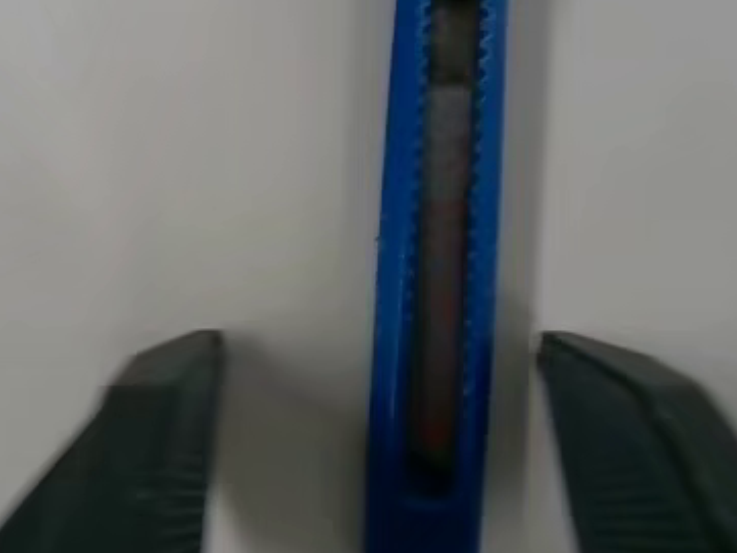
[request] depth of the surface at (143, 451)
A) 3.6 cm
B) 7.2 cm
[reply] B
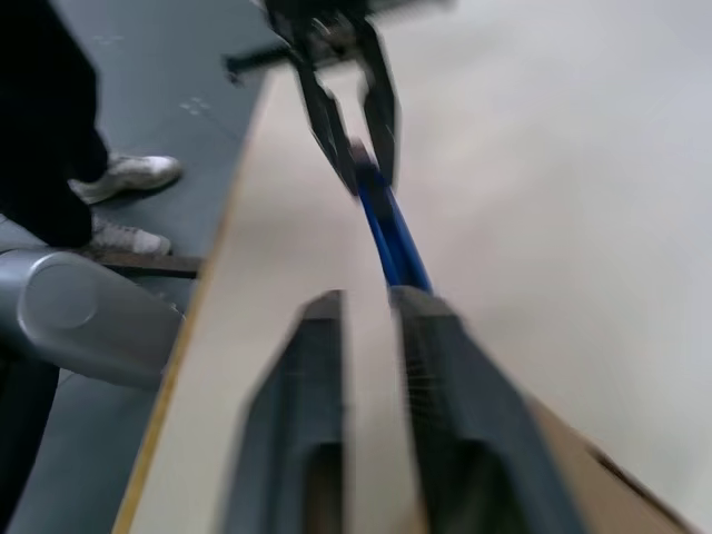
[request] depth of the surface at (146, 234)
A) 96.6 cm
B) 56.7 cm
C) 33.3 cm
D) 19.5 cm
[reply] A
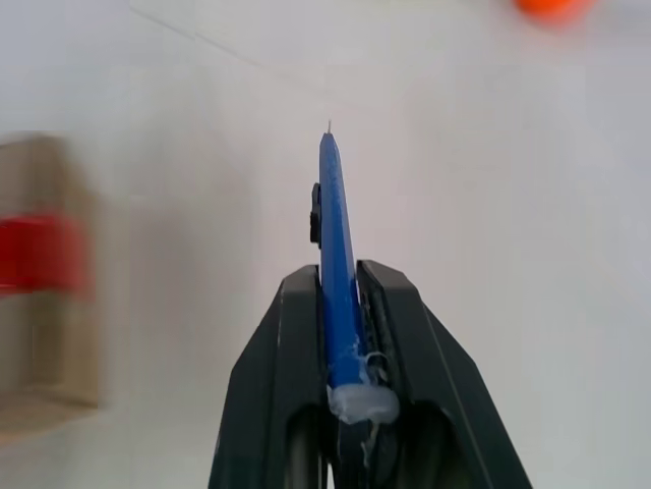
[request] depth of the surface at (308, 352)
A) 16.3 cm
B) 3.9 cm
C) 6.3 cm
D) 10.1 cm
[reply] C
